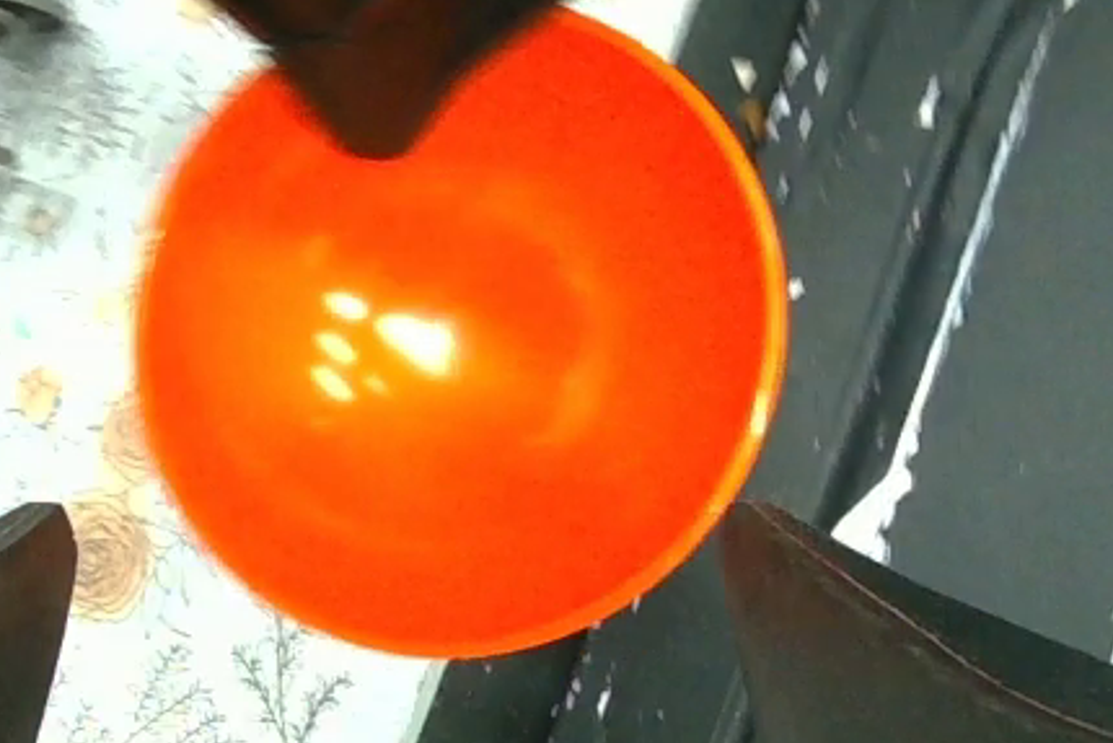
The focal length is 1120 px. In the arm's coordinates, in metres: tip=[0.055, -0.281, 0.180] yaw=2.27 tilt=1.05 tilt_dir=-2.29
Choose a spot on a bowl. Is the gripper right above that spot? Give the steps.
Bowl: at (464, 327)
Where the gripper would land: (488, 523)
Offset right in the picture ≈ -0.006 m
Offset up in the picture ≈ 0.039 m
Picture right, in the arm's axes = (cos(yaw), sin(yaw)) = (cos(2.27), sin(2.27)) = (-0.644, 0.765)
Picture up, in the arm's axes = (-sin(yaw), cos(yaw)) = (-0.765, -0.644)
Move = offset right · picture right + offset up · picture up = -0.006 · (-0.644, 0.765) + 0.039 · (-0.765, -0.644) = (-0.026, -0.030) m
Target = tip + move = (0.055, -0.281) + (-0.026, -0.030) = (0.029, -0.311) m
Distance to move = √((-0.026)² + (-0.030)²) = 0.040 m
Lined up (within 0.02 m)? 0.040 ≥ 0.02, so no
